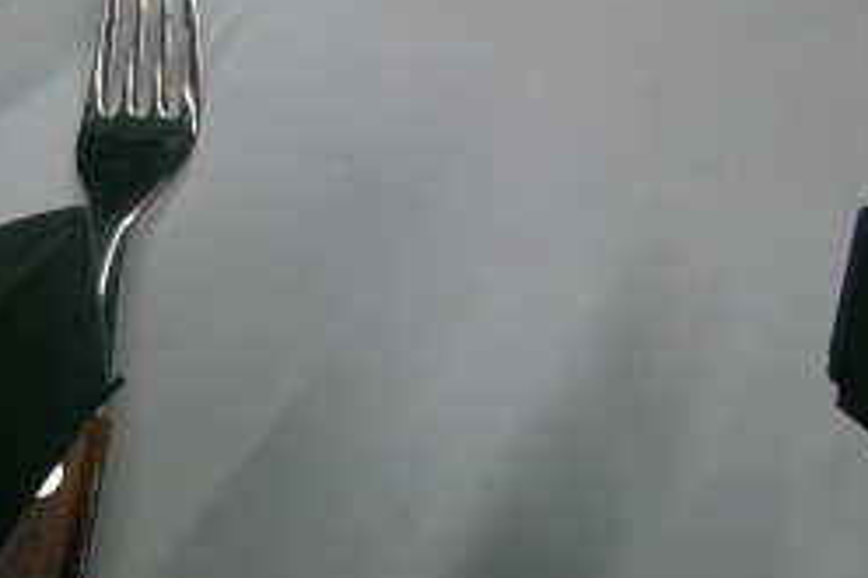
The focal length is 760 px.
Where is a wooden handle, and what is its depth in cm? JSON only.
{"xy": [43, 558], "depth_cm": 11.0}
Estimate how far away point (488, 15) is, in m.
0.191
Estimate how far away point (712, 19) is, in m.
0.198
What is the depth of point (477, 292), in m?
0.147
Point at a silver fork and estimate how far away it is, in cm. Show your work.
Pixel: (141, 120)
Endpoints: (83, 128), (190, 147)
Apparent size = √((190 − 83)² + (147 − 128)²) = 109 px
Physical size ≈ 2.3 cm
Distance = focal length × physical size ÷ apparent size = 760 × 2.3 ÷ 109 = 16.0 cm
